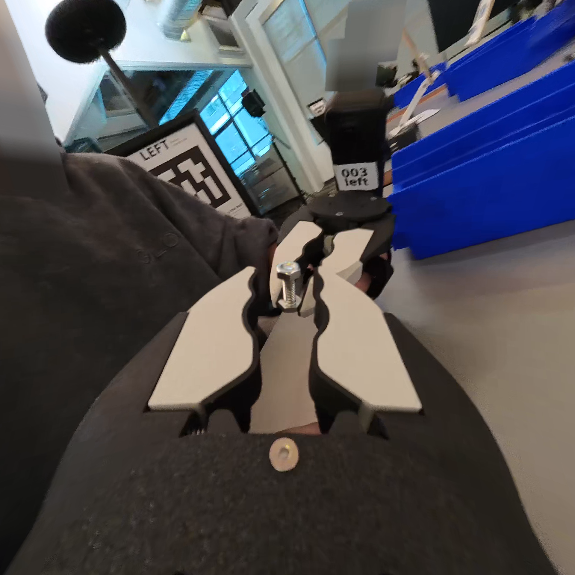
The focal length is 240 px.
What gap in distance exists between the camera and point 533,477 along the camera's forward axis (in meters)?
0.127

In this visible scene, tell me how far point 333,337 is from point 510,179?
0.900 feet

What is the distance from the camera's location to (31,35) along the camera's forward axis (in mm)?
2205

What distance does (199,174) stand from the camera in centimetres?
63.0

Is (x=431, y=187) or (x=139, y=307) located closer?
(x=431, y=187)

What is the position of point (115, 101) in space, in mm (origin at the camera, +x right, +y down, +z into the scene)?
(-2335, -2523, 3280)

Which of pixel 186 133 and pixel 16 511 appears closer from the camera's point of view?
pixel 16 511

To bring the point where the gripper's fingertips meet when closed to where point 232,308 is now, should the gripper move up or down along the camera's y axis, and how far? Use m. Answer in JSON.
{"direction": "down", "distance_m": 0.018}

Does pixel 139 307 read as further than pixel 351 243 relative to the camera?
Yes

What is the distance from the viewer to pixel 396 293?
29.4 centimetres

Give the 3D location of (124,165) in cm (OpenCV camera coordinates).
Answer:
(-25.2, -18.8, 37.2)

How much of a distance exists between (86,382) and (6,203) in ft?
0.680

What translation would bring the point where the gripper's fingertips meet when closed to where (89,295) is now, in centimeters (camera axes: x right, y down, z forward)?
(-22.5, 1.9, 13.1)

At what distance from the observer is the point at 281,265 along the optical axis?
0.480ft

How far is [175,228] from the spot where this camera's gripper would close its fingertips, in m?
0.309

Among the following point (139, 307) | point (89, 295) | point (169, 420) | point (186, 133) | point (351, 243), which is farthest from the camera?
point (186, 133)

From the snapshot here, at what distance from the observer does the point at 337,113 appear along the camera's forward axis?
18.1 cm

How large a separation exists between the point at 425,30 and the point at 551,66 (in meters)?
4.092

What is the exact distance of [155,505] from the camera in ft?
0.139

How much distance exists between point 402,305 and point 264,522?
0.269 metres

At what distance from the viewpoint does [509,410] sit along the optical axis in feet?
0.505

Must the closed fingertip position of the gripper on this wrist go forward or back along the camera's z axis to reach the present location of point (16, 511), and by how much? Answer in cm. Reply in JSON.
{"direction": "forward", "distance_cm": 5.3}

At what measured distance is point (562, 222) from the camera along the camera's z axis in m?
0.246

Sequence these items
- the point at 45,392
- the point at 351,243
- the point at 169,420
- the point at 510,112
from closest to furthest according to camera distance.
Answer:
the point at 169,420 → the point at 351,243 → the point at 45,392 → the point at 510,112

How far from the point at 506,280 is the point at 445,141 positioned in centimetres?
27.7

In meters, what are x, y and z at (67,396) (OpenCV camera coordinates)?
(-0.211, 0.105, 0.231)

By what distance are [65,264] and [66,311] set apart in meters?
0.055
